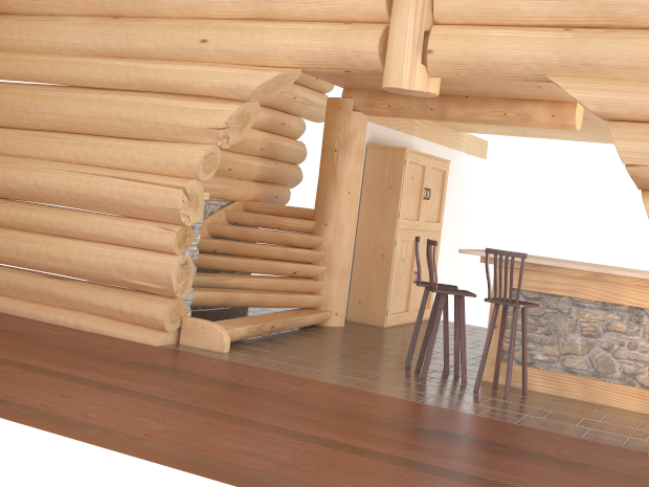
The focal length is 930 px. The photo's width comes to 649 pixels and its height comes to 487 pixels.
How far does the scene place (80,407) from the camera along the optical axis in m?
6.27

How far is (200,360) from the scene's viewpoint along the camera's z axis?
846 centimetres

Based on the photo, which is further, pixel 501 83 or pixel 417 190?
pixel 417 190

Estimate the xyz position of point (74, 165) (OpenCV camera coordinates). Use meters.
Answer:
(-2.58, -0.80, 9.55)

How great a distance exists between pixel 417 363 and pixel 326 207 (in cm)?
317

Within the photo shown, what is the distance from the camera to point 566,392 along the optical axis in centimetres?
891

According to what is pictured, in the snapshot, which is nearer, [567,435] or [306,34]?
[567,435]

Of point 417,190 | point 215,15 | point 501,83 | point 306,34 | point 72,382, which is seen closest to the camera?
point 72,382

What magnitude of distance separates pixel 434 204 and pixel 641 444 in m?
6.79

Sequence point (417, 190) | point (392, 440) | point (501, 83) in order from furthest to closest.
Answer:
point (417, 190)
point (501, 83)
point (392, 440)

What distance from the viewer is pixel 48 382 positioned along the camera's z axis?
6878 mm

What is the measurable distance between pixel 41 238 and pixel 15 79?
1.83 meters

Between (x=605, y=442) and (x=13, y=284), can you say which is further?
(x=13, y=284)

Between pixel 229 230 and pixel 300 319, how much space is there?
1626 mm

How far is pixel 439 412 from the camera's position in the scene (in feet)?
24.7

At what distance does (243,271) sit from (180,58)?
3.20m

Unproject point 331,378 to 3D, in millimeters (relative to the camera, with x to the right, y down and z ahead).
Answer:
(60, 1203, 8391)

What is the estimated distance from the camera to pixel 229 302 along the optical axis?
33.5 feet

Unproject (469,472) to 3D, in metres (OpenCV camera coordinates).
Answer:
(0.90, 1.42, 5.87)

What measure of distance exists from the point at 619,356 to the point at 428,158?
5052 millimetres

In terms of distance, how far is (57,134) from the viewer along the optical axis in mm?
9781

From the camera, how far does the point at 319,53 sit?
8256 millimetres

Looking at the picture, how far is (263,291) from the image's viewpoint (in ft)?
36.2
